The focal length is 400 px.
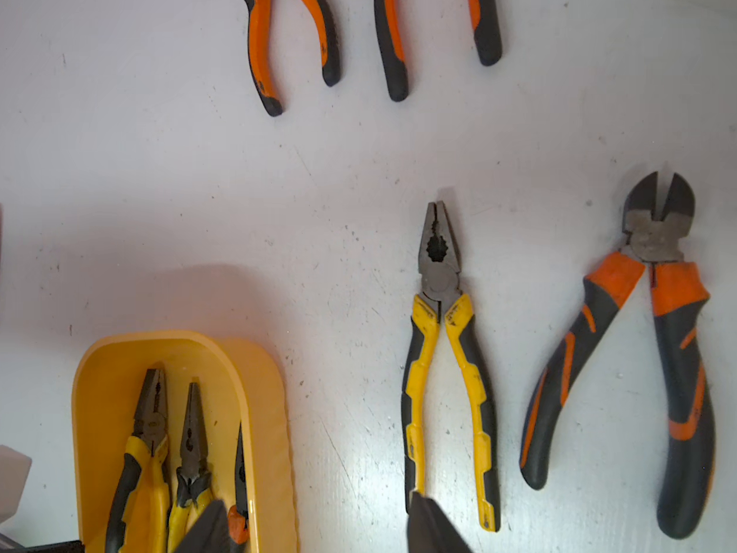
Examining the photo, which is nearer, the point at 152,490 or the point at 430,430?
the point at 430,430

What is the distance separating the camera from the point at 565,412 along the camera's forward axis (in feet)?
0.746

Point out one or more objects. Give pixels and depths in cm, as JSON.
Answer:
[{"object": "shallow yellow tray", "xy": [266, 408], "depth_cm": 24.4}]

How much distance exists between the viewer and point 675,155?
21.8 cm

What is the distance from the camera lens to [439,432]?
0.248 m

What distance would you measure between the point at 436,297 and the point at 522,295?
0.048m

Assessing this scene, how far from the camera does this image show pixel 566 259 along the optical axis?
23.1 centimetres

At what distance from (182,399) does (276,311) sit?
117 mm

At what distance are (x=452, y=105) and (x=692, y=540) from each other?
0.249 m

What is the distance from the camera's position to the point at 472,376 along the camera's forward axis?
0.743 feet

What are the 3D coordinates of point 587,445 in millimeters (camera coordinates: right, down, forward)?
(116, 85, 223)

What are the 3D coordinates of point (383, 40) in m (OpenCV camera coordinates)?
(0.007, -0.135, 0.254)

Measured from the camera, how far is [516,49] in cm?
24.5

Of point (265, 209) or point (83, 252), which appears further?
point (83, 252)

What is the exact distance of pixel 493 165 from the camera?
0.246 metres

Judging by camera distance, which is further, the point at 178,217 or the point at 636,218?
the point at 178,217

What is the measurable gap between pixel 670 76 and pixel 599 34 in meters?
0.041

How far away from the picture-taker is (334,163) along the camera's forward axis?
0.279 metres
